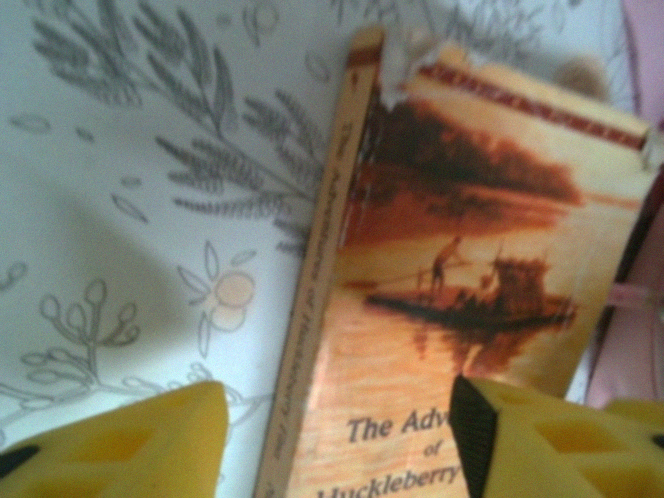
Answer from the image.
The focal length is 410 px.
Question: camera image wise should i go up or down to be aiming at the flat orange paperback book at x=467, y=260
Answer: Shift up, then it points at the flat orange paperback book at x=467, y=260.

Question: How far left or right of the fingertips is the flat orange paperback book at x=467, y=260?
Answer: Just about 3.6 cm right.

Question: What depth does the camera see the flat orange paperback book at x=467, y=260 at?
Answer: Approximately 11.7 cm.

